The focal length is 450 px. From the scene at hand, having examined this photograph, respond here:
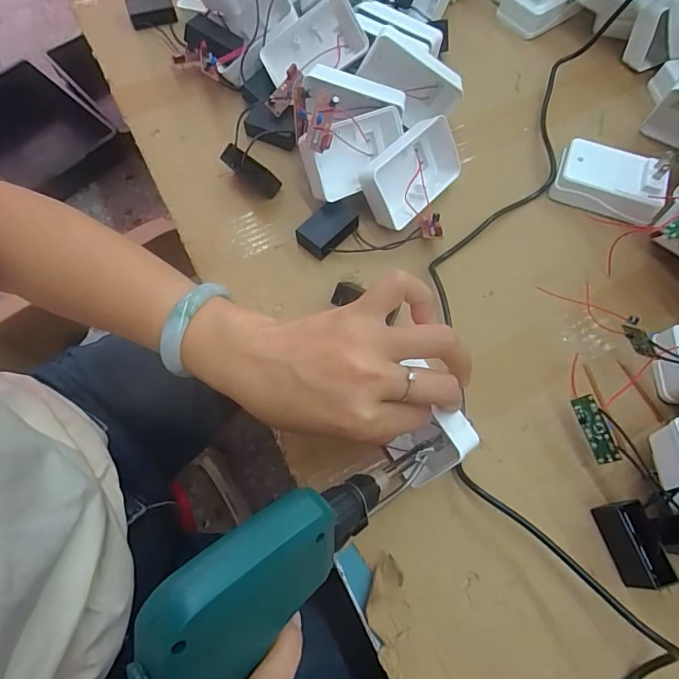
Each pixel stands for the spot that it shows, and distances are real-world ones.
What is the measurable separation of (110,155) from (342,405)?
1459 mm

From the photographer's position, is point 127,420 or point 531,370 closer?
point 531,370

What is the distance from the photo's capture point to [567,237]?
389 mm

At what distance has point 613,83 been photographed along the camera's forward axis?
1.536ft

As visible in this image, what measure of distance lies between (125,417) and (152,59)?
37.5cm

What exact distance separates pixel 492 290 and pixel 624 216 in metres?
0.138

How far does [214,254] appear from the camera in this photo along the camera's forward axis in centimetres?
37.8

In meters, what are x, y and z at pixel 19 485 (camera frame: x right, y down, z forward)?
(-0.181, 0.083, 0.252)

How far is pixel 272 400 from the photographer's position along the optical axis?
238 millimetres

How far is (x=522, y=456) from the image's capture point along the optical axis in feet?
1.033

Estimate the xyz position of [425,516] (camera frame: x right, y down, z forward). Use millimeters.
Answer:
(58, 120, 300)

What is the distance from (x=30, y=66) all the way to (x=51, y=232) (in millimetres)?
1643

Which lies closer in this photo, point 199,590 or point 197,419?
point 199,590

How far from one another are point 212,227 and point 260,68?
0.562ft

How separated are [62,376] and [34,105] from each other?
4.840 feet

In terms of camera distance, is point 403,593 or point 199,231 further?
point 199,231

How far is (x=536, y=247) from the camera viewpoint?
38.3 centimetres

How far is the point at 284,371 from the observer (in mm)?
236

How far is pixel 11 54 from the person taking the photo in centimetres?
153.5

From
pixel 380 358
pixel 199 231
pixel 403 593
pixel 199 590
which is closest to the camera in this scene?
pixel 199 590

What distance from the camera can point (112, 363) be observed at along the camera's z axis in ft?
1.637

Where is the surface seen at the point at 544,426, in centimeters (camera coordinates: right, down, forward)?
(14.9, 6.3, 32.3)

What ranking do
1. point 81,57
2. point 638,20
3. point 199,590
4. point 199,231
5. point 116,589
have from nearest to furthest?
point 199,590, point 116,589, point 199,231, point 638,20, point 81,57
